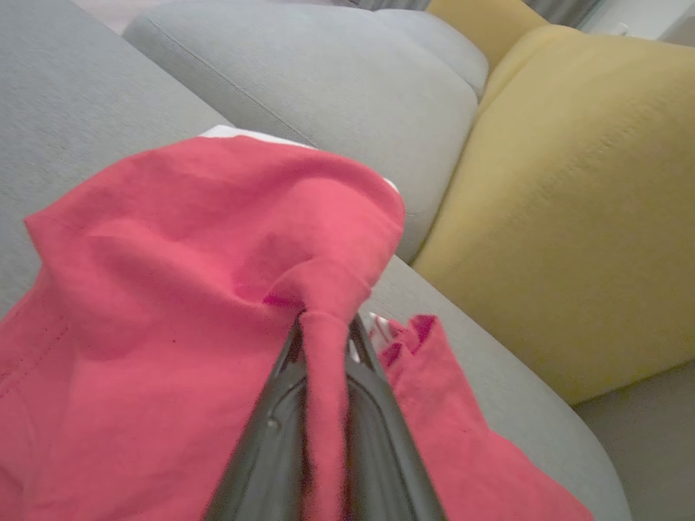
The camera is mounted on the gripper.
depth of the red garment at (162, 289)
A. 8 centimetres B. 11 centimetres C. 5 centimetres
B
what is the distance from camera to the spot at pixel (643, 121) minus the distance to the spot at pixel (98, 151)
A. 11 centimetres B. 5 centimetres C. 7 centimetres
A
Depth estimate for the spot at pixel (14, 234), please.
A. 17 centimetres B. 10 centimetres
A
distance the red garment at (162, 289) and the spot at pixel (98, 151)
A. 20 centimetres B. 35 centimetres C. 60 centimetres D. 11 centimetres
A
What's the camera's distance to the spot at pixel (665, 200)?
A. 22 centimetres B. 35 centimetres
B
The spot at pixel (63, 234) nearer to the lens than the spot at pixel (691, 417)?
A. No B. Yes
B
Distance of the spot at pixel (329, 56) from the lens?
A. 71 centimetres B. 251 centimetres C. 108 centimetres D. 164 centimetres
A
